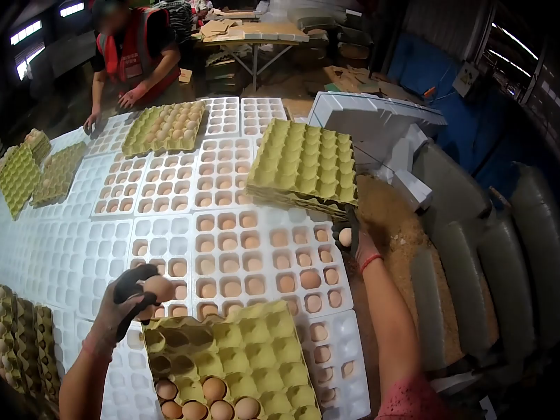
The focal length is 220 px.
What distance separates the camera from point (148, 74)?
718 millimetres

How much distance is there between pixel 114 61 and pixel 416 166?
2076 millimetres

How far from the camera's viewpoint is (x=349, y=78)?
7.859 feet

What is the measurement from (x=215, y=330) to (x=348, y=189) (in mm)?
434

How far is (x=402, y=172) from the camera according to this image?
136.1cm

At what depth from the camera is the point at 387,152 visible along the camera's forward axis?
1.59m

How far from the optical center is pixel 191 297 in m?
0.42

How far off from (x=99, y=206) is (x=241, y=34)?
7.807 feet

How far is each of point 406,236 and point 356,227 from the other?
1105mm

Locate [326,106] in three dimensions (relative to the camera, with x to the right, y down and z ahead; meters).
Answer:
(0.249, -0.550, 1.029)

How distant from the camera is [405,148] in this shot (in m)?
1.43

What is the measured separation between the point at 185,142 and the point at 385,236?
125.3 cm

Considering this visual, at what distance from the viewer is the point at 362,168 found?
167.0cm

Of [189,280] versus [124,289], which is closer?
[124,289]

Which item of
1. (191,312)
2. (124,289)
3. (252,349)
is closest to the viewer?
(124,289)

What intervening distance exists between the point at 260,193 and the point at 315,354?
40.8 centimetres

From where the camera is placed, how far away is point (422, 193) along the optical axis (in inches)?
48.96

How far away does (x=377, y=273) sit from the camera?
0.38 meters

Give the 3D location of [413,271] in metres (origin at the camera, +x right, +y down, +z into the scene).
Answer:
(0.872, 0.403, 1.159)

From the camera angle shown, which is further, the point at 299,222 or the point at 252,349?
the point at 299,222

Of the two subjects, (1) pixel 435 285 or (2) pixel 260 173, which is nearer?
(2) pixel 260 173

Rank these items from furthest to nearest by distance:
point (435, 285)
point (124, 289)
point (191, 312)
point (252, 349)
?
point (435, 285), point (191, 312), point (252, 349), point (124, 289)

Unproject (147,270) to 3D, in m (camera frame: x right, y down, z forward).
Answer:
(-0.190, 0.088, 0.259)
